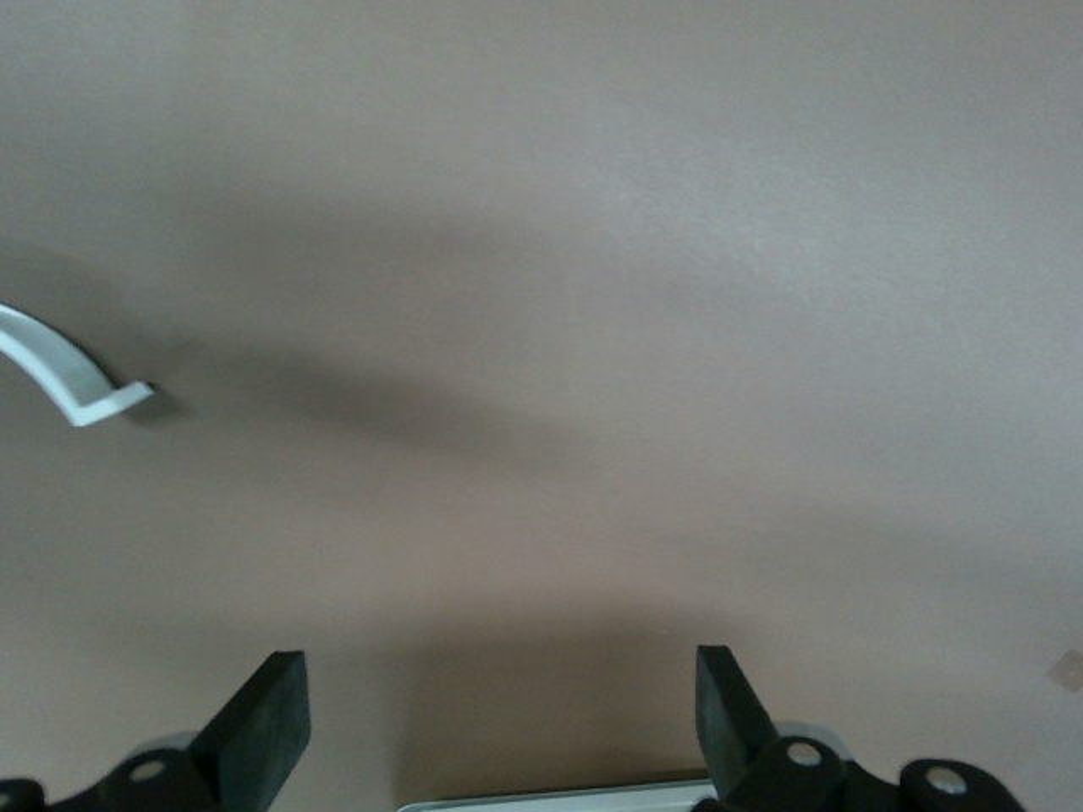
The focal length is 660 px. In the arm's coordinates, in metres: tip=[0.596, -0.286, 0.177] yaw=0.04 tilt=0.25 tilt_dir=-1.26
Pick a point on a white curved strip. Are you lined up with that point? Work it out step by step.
White curved strip: at (73, 381)
Where the gripper would land: (501, 420)
Offset right in the picture ≈ -0.197 m
Offset up in the picture ≈ 0.034 m
Picture right, in the arm's axes = (cos(yaw), sin(yaw)) = (cos(0.04), sin(0.04)) = (0.999, 0.040)
Picture up, in the arm's axes = (-sin(yaw), cos(yaw)) = (-0.040, 0.999)
Move = offset right × picture right + offset up × picture up = -0.197 × (0.999, 0.040) + 0.034 × (-0.040, 0.999) = (-0.198, 0.026) m
Goal = tip + move = (0.596, -0.286) + (-0.198, 0.026) = (0.398, -0.260) m
Distance to move = √((-0.198)² + 0.026²) = 0.200 m
Lined up (within 0.02 m)? 0.200 ≥ 0.02, so no
